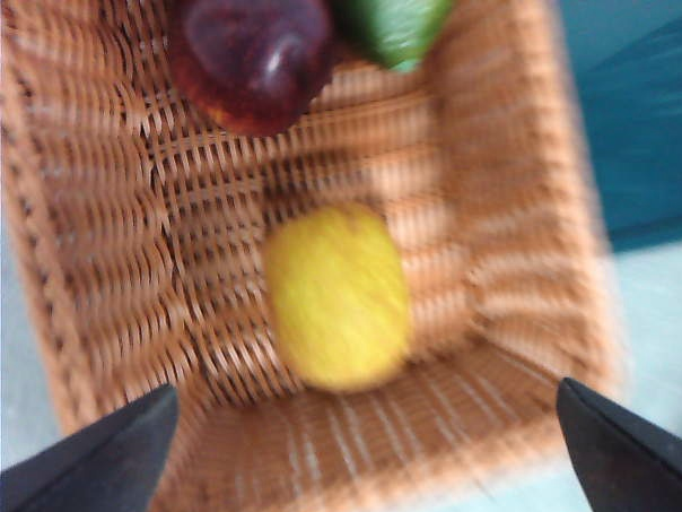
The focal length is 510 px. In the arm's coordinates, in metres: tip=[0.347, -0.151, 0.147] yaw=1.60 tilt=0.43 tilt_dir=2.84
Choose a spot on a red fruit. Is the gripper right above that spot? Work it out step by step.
Red fruit: pixel (252, 61)
Where the gripper would land: (348, 361)
Gap right in the picture ≈ -0.032 m
Gap up in the picture ≈ 0.101 m
Picture right, in the arm's axes = (cos(yaw), sin(yaw)) = (cos(1.60), sin(1.60)) = (-0.029, 1.000)
Picture up, in the arm's axes = (-sin(yaw), cos(yaw)) = (-1.000, -0.029)
Move = gap right * picture right + gap up * picture up = -0.032 * (-0.029, 1.000) + 0.101 * (-1.000, -0.029) = (-0.100, -0.035) m
New position = tip + move = (0.347, -0.151) + (-0.100, -0.035) = (0.247, -0.186) m
Distance to move = sqrt((-0.100)^2 + (-0.035)^2) = 0.106 m
Lined up (within 0.02 m)? 0.106 >= 0.02, so no
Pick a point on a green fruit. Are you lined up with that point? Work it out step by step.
Green fruit: pixel (395, 33)
Where the gripper would land: (348, 361)
Gap right in the picture ≈ 0.018 m
Gap up in the picture ≈ 0.120 m
Picture right, in the arm's axes = (cos(yaw), sin(yaw)) = (cos(1.60), sin(1.60)) = (-0.029, 1.000)
Picture up, in the arm's axes = (-sin(yaw), cos(yaw)) = (-1.000, -0.029)
Move = gap right * picture right + gap up * picture up = 0.018 * (-0.029, 1.000) + 0.120 * (-1.000, -0.029) = (-0.121, 0.015) m
New position = tip + move = (0.347, -0.151) + (-0.121, 0.015) = (0.226, -0.136) m
Distance to move = sqrt((-0.121)^2 + 0.015^2) = 0.122 m
Lined up (within 0.02 m)? 0.122 >= 0.02, so no
